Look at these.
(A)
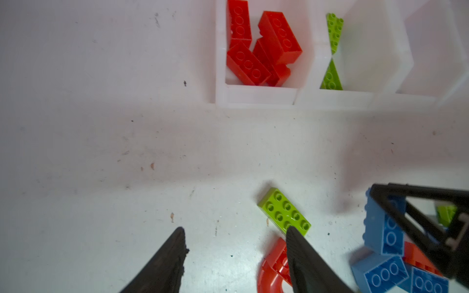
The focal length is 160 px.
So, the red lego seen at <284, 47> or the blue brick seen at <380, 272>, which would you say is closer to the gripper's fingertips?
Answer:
the red lego
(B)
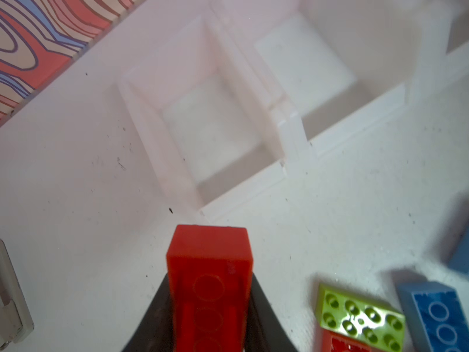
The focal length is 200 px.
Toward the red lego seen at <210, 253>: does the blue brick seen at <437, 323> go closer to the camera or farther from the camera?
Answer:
closer
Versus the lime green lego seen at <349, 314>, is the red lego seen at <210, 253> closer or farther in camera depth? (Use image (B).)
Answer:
closer
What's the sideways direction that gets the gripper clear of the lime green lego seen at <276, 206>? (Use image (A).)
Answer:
left
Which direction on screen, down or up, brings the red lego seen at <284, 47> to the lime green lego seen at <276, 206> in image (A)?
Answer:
down
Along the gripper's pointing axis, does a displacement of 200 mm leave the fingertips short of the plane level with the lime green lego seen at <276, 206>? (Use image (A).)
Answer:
no
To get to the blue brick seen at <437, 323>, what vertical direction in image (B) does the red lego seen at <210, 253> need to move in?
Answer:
down
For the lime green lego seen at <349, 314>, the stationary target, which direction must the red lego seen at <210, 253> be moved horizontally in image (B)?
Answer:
right
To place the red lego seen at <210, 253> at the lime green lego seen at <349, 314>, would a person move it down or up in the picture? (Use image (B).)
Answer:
down
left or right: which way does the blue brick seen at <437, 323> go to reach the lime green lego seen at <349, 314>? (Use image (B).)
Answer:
left
